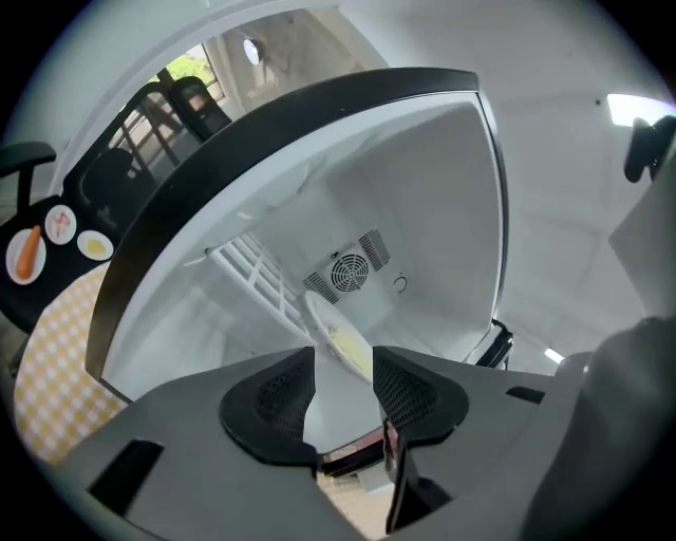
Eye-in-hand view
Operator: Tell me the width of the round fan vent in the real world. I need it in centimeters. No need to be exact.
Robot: About 8 cm, judging by the image.
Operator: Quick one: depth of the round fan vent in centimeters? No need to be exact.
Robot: I'd estimate 32 cm.
